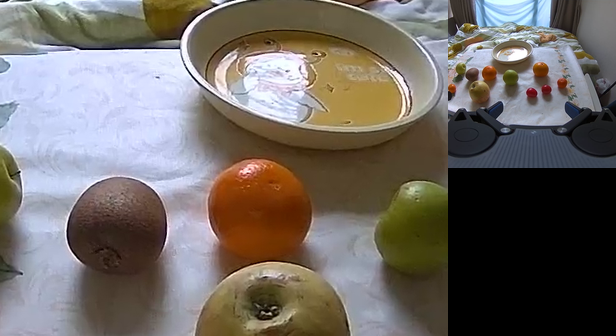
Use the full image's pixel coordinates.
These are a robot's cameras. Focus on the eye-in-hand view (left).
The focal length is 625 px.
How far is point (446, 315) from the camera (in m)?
0.317
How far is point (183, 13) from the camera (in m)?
0.863
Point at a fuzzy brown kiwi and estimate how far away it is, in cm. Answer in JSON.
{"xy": [117, 224], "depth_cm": 31.9}
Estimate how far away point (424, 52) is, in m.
0.454
